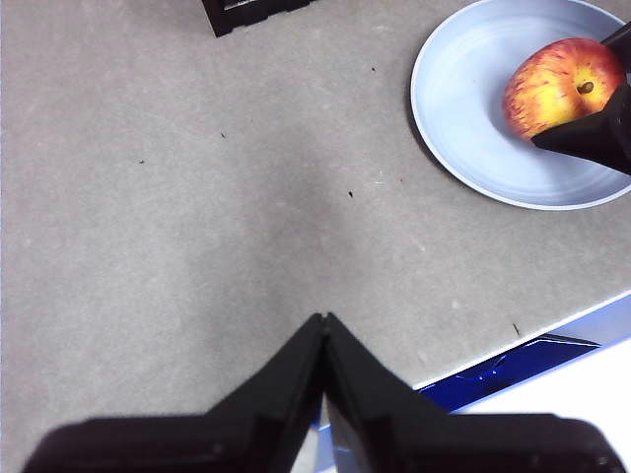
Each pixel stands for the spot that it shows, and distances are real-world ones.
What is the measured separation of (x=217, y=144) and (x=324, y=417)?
23.5 centimetres

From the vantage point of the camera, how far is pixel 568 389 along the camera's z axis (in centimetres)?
30.8

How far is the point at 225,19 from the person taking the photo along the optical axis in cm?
40.6

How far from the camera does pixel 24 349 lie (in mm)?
340

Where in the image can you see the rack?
(247, 13)

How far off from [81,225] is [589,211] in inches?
15.78

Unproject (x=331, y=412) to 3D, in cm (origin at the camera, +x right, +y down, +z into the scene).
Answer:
(0.2, 4.2, 10.8)

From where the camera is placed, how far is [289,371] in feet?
0.308

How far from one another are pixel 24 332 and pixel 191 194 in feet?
0.538

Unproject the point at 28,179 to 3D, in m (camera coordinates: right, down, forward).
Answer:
(-0.253, -0.049, 0.387)

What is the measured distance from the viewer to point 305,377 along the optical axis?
3.62 inches

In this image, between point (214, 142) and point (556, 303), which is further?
point (214, 142)

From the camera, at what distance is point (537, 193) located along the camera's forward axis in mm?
343

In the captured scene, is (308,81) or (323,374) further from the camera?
(308,81)

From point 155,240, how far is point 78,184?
89mm

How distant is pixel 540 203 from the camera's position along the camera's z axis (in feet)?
1.094

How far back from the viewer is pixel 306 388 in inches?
3.63

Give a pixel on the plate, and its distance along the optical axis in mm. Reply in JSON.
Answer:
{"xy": [463, 109], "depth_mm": 371}

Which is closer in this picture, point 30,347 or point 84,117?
point 30,347
